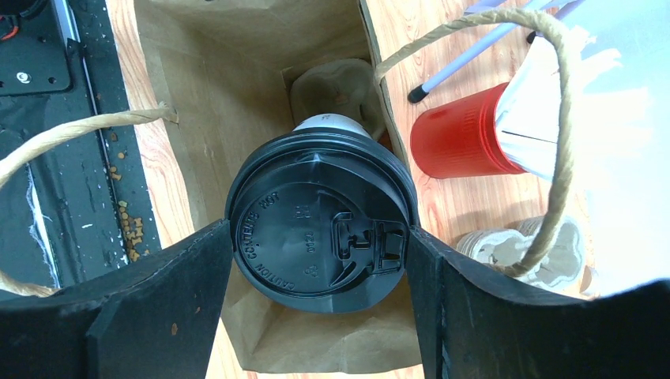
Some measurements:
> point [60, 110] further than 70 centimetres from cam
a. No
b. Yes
a
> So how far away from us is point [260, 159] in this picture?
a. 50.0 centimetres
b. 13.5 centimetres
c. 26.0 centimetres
b
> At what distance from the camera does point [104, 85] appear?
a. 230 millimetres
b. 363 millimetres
b
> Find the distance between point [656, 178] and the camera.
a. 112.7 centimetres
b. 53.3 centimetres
b
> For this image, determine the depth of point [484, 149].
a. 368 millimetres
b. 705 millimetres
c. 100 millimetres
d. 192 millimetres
a
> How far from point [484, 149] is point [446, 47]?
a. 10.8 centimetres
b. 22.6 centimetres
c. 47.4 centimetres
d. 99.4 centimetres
b
